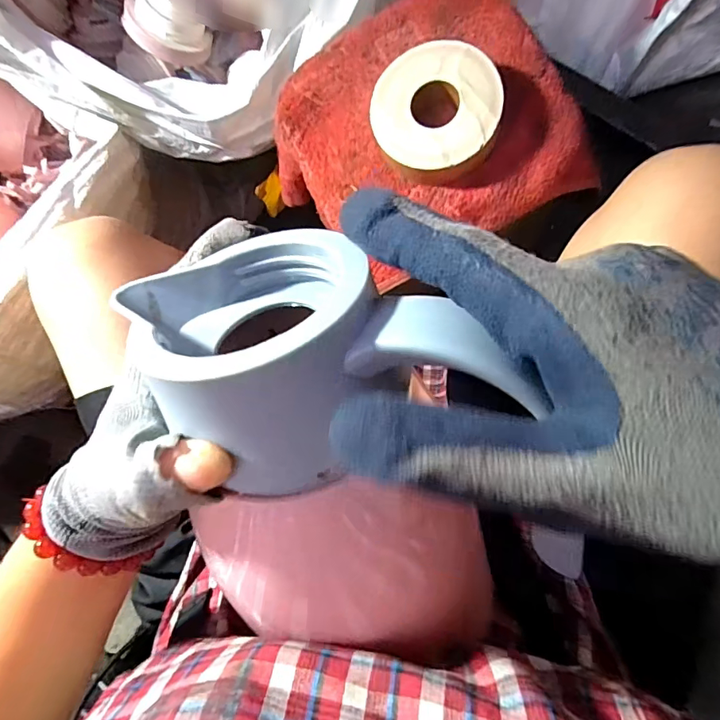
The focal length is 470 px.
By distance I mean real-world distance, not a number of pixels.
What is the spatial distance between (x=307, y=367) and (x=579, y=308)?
2.86 inches

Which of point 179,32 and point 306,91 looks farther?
point 179,32

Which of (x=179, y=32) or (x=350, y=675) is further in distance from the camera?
(x=179, y=32)

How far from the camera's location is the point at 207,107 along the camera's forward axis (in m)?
0.472

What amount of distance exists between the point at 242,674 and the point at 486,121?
1.218ft

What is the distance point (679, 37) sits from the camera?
0.612 metres

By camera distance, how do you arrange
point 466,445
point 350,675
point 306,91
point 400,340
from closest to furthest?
point 466,445 < point 400,340 < point 350,675 < point 306,91

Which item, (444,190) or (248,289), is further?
(444,190)

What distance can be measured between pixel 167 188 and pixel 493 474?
70.5cm

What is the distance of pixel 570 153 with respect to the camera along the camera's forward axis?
36.6cm

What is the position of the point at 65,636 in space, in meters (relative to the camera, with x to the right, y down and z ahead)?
(-0.147, 0.139, 0.237)

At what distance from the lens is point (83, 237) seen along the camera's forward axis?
0.397m

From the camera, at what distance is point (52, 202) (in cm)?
43.6

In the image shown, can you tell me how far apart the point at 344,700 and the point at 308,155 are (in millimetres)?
389

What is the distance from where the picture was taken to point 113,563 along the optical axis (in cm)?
22.5

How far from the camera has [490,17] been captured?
1.276 feet

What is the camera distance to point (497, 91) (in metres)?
0.349

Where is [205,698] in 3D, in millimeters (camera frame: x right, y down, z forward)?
(-59, 129, 181)

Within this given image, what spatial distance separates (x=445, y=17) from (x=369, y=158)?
0.132m

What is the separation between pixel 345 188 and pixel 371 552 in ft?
1.005

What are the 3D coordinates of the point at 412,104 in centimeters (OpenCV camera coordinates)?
(4.0, -19.8, 36.8)

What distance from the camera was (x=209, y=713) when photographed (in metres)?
0.176

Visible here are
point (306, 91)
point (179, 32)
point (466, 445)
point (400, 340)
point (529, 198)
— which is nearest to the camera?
point (466, 445)
